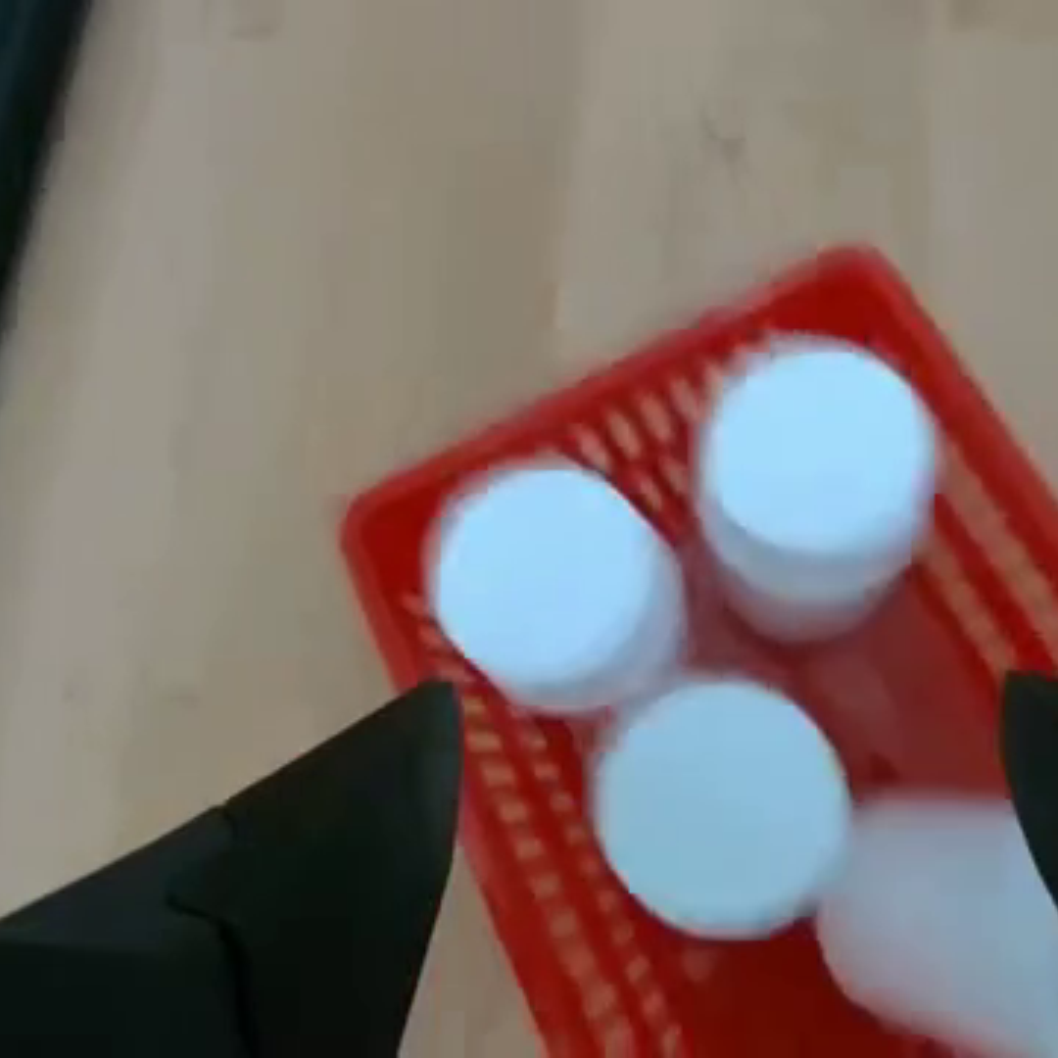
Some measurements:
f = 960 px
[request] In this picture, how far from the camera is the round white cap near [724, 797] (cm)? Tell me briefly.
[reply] The range from the camera to the round white cap near [724, 797] is 13.3 centimeters.
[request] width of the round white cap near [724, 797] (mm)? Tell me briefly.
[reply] The span of the round white cap near [724, 797] from edge to edge is 35 millimeters.
